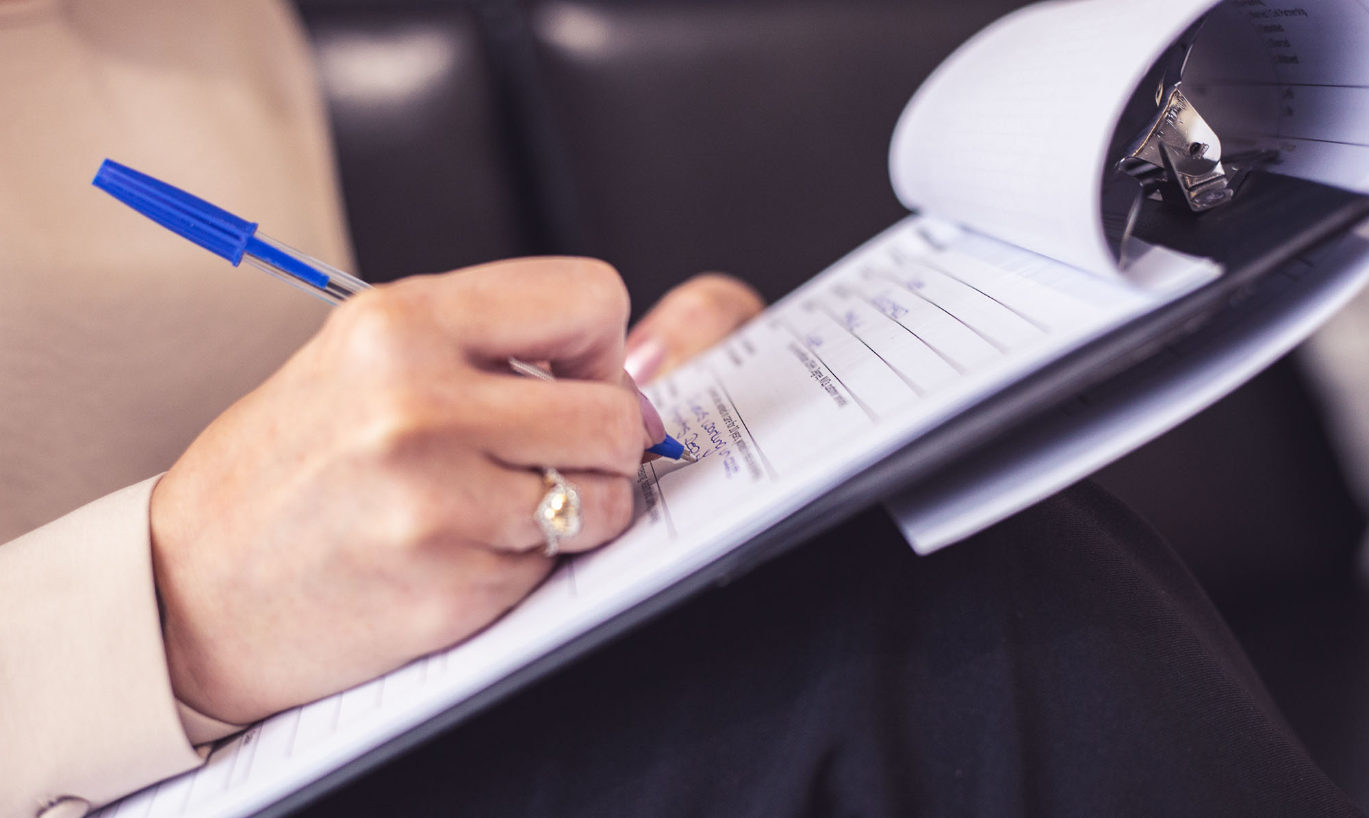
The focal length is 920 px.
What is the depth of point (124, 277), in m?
0.293
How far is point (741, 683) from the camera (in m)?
0.210
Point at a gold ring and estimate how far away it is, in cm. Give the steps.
Pixel: (557, 510)
Opposite edges: (554, 555), (558, 472)
Span in pixels = sqrt((558 - 554)^2 + (555 - 472)^2) = 83 px
Physical span: about 1.7 cm
Distance from the camera = focal length * physical span / span in pixels = 920 * 1.7 / 83 = 18.8 cm
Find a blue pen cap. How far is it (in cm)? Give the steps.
Pixel: (176, 209)
Opposite edges: (98, 171), (246, 243)
Span in pixels = sqrt((246 - 98)^2 + (243 - 171)^2) = 165 px
Physical span: about 3.7 cm
Distance from the camera = focal length * physical span / span in pixels = 920 * 3.7 / 165 = 20.6 cm
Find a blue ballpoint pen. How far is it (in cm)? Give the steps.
Pixel: (261, 249)
Opposite edges: (97, 175), (693, 458)
Span in pixels = sqrt((693 - 97)^2 + (458 - 175)^2) = 660 px
Physical span: about 14.9 cm
Distance from the camera = focal length * physical span / span in pixels = 920 * 14.9 / 660 = 20.8 cm
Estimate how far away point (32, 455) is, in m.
0.265
